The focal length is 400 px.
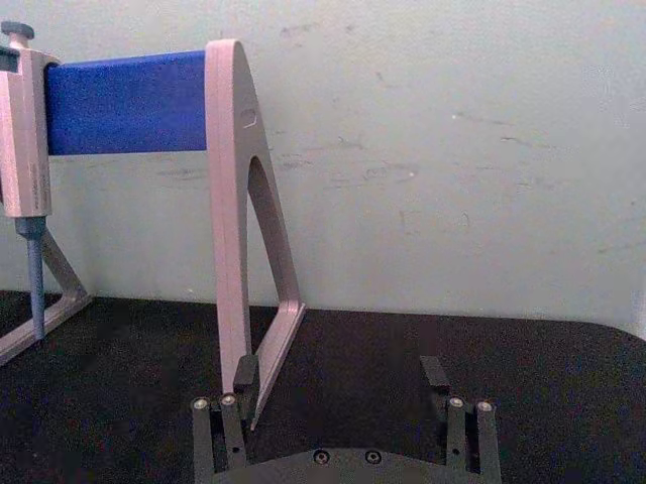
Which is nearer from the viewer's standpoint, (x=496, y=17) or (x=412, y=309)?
(x=496, y=17)

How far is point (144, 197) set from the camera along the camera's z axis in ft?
1.499

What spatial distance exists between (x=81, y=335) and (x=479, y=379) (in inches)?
16.39

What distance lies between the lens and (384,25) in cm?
34.4

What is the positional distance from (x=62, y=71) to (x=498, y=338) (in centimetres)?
44.1

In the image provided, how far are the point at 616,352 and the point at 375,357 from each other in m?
0.218

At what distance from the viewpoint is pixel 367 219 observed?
0.415 m

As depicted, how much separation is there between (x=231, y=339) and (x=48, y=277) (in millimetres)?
388

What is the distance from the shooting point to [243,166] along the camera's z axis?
0.284 m

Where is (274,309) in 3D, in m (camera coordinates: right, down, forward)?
(-0.054, 0.077, 0.460)

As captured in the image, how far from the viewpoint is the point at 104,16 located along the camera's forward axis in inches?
15.16

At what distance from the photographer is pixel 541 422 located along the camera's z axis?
0.294 metres

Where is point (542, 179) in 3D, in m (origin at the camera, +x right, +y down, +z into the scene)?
(0.208, -0.059, 0.370)

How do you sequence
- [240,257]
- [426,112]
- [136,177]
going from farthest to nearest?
[136,177] > [426,112] > [240,257]

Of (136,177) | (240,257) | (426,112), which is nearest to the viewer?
(240,257)

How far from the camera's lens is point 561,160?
36.1 centimetres

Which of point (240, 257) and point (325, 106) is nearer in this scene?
point (240, 257)

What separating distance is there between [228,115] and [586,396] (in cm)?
34.8

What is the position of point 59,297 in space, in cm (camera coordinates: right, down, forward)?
(-34.8, 7.4, 52.3)

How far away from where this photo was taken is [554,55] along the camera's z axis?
1.086ft

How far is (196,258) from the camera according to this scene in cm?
47.6

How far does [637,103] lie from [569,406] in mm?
259

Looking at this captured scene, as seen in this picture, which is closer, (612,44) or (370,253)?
(612,44)
